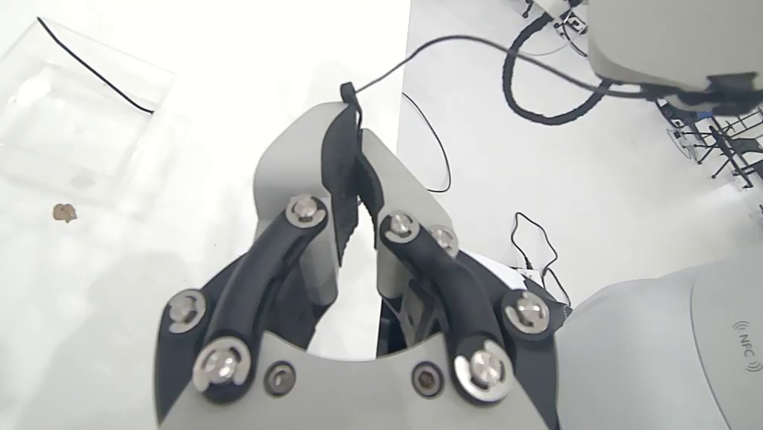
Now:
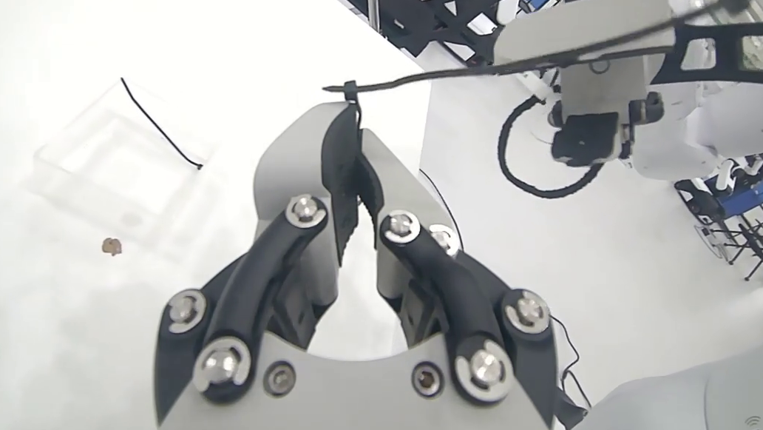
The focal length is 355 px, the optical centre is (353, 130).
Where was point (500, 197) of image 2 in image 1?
[483, 114]
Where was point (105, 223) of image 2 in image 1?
[53, 189]
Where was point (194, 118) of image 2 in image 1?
[142, 60]
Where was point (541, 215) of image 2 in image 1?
[522, 128]
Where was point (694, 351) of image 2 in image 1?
[664, 244]
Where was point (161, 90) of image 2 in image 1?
[97, 30]
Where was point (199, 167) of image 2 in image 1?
[152, 114]
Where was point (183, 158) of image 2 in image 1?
[132, 104]
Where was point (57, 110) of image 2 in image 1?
out of view
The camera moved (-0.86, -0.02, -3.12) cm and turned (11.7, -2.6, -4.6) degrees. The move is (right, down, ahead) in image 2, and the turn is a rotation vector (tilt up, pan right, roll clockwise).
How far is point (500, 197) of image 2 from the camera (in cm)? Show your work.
In image 1: (483, 114)
Lens distortion: small
Corrected for the turn = (483, 114) rotated by (-11.7, 2.6, 4.6) degrees = (502, 199)
Disparity in x = 502 - 500 = 2 px, too small to triangulate
Depth by eye: about 197.2 cm
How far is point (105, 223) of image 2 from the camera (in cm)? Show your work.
In image 1: (53, 189)
Lens distortion: too large to triangulate
Depth by eye: about 24.7 cm
